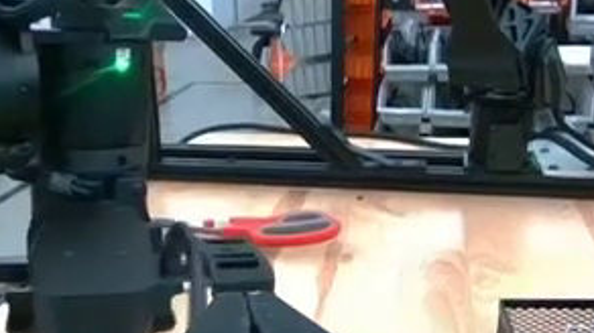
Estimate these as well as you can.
Prompt: From this vantage point, how far off is point (407, 331)?
A) 199.5 centimeters
B) 42.5 centimeters
C) 19.6 centimeters
D) 92.1 centimeters
Response: B)

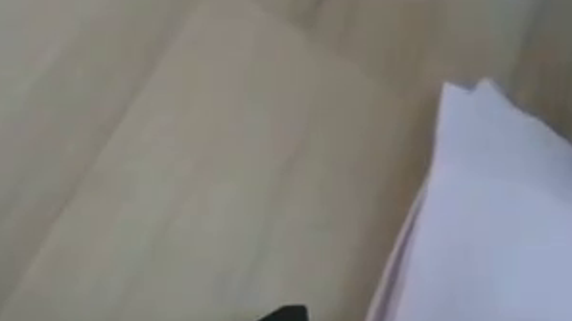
Prompt: From this vantage point, how far off is point (551, 114)?
A) 7.9 centimeters
B) 14.2 centimeters
Response: B)

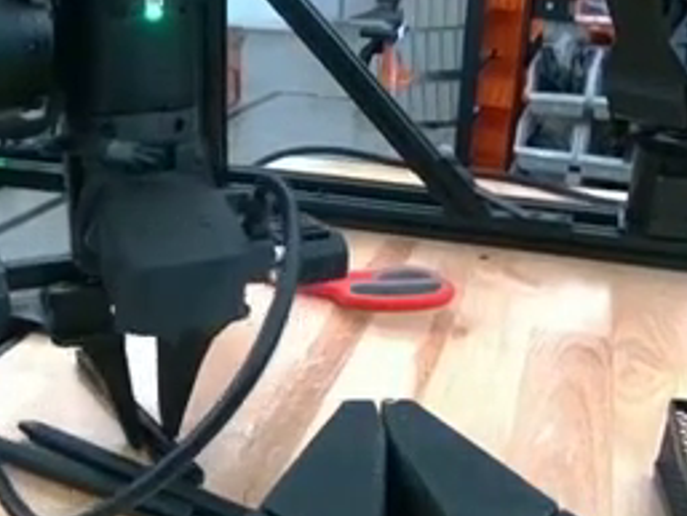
Prompt: From this vantage point, how far off is point (164, 375)?
A) 20.5 centimeters
B) 37.4 centimeters
Response: B)

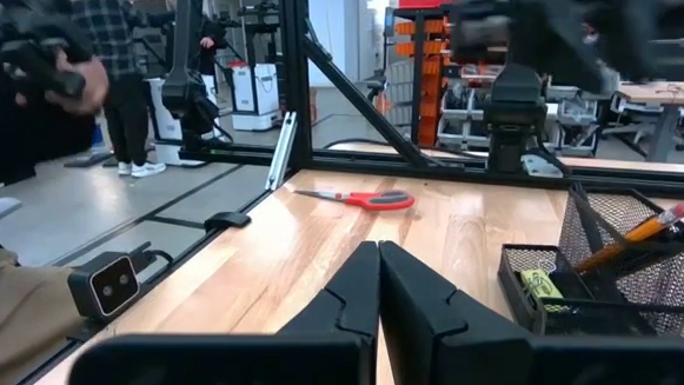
Prompt: From this vantage point, how far off is point (153, 201)?
A) 63.8 centimeters
B) 283.9 centimeters
C) 30.3 centimeters
D) 134.6 centimeters
Response: B)

